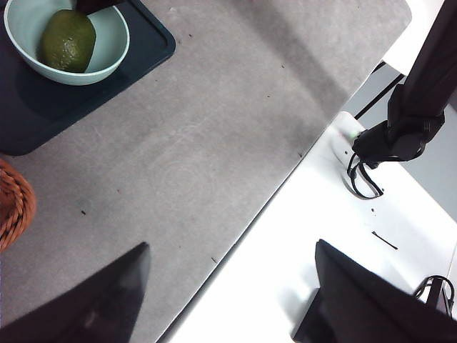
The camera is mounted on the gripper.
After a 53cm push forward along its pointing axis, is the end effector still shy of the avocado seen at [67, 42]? no
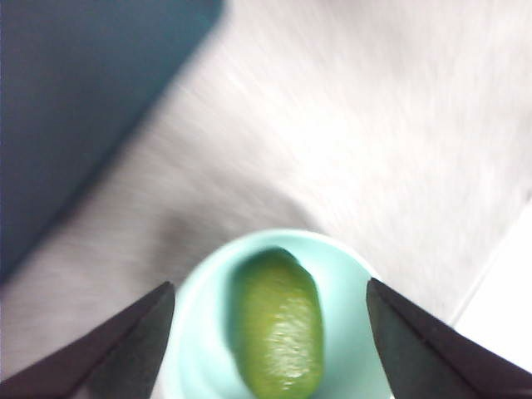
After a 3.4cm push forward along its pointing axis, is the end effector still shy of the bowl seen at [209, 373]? yes
